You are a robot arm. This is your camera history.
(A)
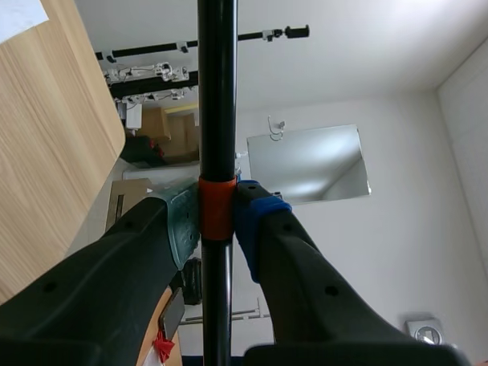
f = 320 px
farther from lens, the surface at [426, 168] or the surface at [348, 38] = The surface at [426, 168]
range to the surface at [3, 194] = 0.33 m
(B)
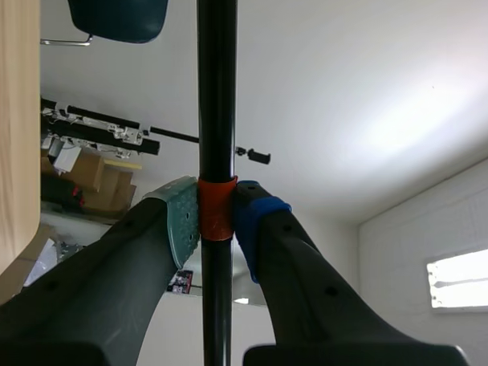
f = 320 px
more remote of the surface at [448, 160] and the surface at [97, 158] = The surface at [97, 158]
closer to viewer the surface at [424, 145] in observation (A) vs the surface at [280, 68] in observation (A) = The surface at [280, 68] in observation (A)
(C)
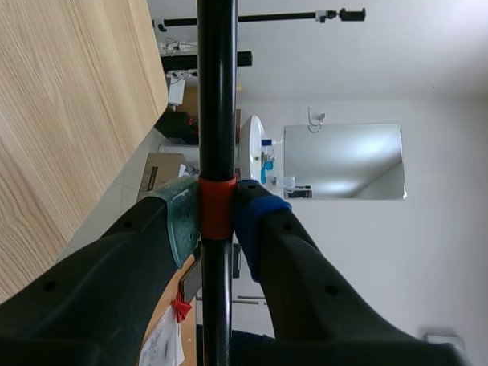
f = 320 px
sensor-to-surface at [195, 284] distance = 0.77 m
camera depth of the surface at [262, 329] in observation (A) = 2.31 m
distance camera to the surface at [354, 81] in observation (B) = 1.34 m
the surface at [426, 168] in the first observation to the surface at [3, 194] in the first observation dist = 2.65 m
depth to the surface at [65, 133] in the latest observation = 0.36 m
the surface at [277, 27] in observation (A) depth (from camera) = 1.67 m
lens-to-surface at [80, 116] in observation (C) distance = 0.39 m
